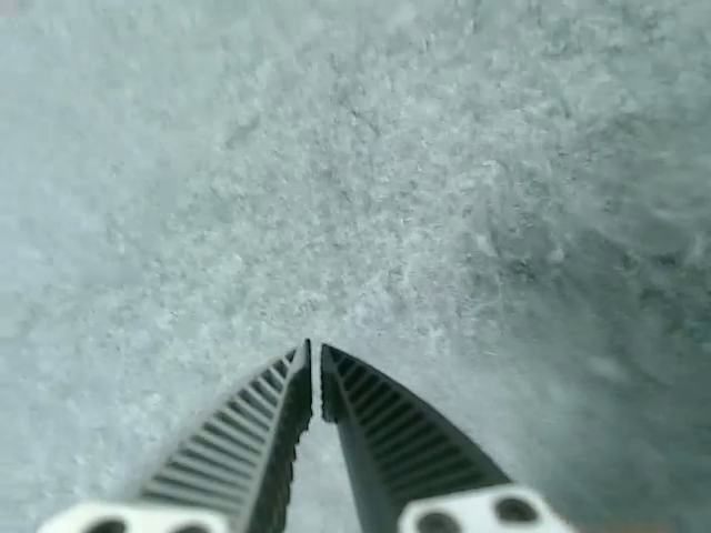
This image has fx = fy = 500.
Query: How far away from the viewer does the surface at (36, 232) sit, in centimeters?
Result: It's 34.8 centimetres away.
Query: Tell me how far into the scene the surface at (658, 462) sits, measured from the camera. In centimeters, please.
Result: 18.6 centimetres, roughly.
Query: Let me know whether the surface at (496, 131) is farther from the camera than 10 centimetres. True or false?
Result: True
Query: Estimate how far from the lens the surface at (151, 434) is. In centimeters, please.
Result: It's roughly 27.9 centimetres from the lens.
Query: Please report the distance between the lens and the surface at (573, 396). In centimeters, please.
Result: 20.1 centimetres or so.
